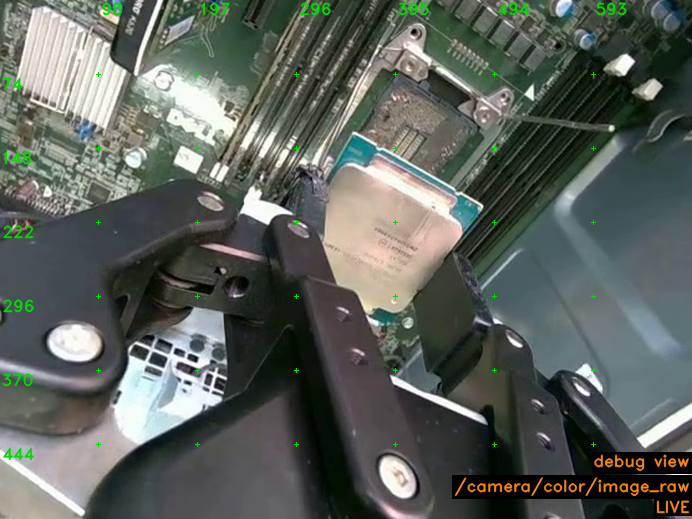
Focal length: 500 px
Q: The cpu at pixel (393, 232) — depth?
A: 150 millimeters
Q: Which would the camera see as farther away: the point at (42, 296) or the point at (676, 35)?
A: the point at (676, 35)
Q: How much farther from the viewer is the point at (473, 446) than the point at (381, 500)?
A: 29 millimeters
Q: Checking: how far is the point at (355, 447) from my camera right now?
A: 63 millimeters
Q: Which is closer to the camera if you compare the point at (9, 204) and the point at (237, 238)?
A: the point at (237, 238)
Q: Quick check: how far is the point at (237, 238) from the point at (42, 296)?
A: 47 millimeters
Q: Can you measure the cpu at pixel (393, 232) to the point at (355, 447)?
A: 94 millimeters
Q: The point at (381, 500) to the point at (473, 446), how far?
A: 35 millimeters
